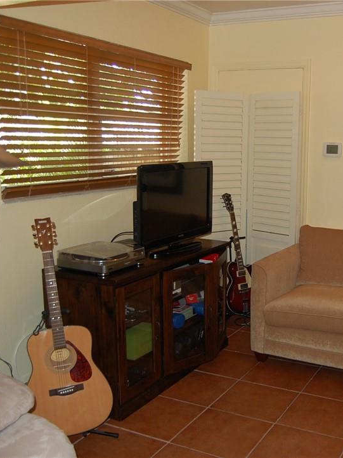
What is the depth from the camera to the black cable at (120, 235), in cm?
320.7
